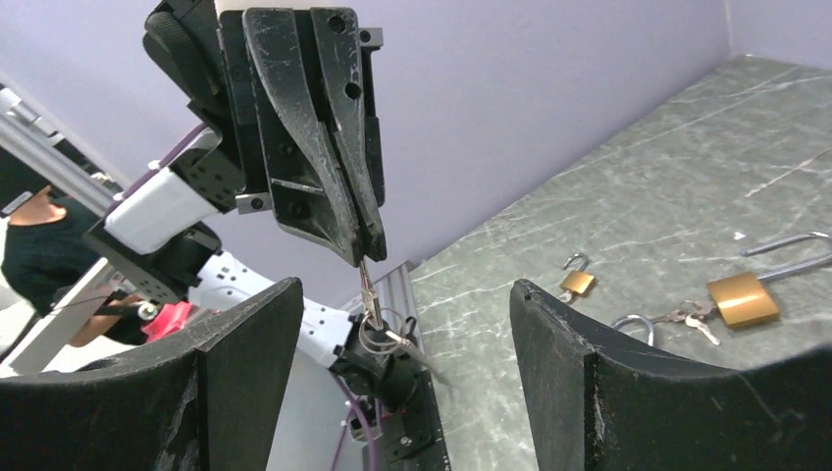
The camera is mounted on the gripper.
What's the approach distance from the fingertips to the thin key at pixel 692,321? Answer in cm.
About 14.4 cm.
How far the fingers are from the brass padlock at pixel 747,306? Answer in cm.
About 43.4 cm.
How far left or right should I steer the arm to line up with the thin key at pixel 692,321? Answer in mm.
299 mm to the right.
